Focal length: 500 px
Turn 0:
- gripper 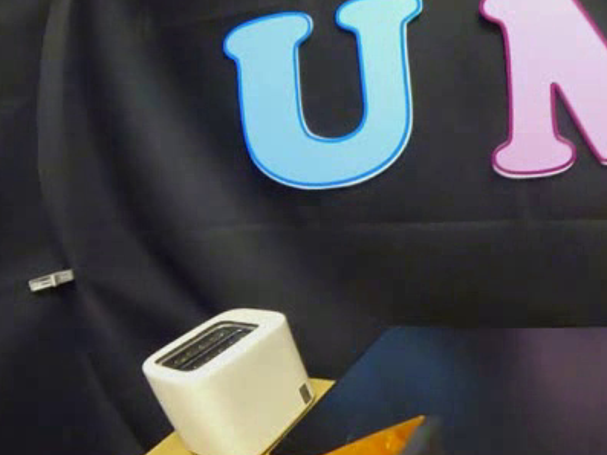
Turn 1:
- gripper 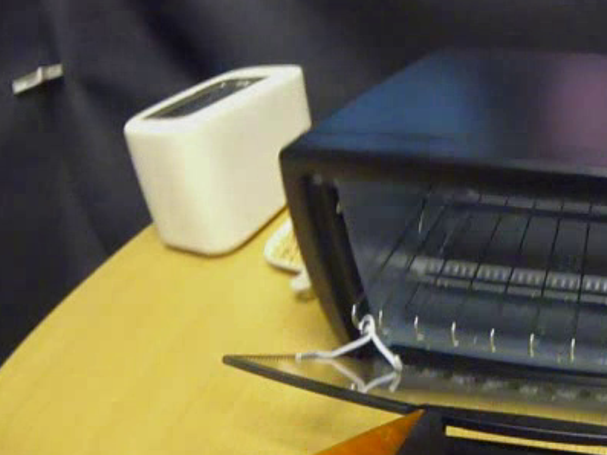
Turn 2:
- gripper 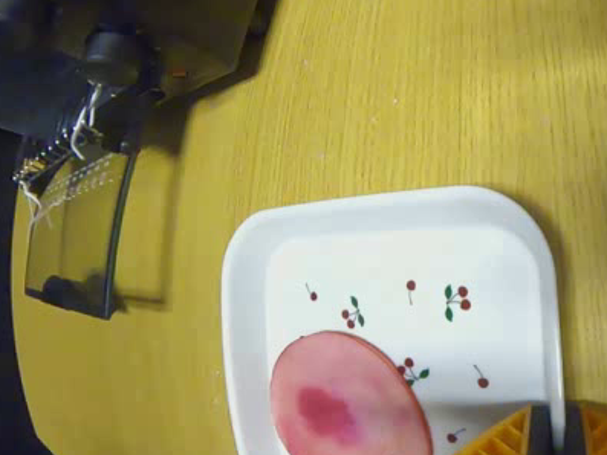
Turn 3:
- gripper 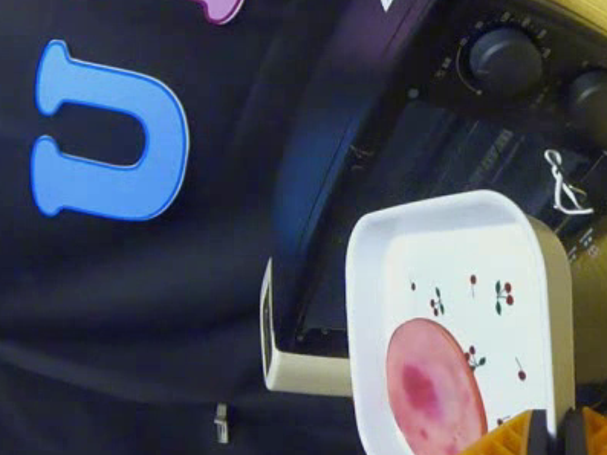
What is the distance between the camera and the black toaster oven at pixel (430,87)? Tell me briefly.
Looks like 24.2 centimeters.
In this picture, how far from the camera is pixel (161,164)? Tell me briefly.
I'd say 85.2 centimeters.
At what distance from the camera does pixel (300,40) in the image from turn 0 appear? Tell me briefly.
Estimated at 75.3 centimeters.
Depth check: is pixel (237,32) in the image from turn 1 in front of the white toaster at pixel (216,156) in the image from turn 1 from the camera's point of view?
No
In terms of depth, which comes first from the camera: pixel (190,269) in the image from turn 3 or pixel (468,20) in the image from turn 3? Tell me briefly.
That's pixel (468,20) in the image from turn 3.
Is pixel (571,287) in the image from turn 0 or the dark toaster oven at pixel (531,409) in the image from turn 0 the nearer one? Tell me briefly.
Should be the dark toaster oven at pixel (531,409) in the image from turn 0.
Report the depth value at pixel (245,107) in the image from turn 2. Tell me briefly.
That's 27.2 centimeters.
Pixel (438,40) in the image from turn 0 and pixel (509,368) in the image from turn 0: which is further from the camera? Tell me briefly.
It's pixel (438,40) in the image from turn 0.
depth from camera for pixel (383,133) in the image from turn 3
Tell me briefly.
It's 26.3 centimeters away.
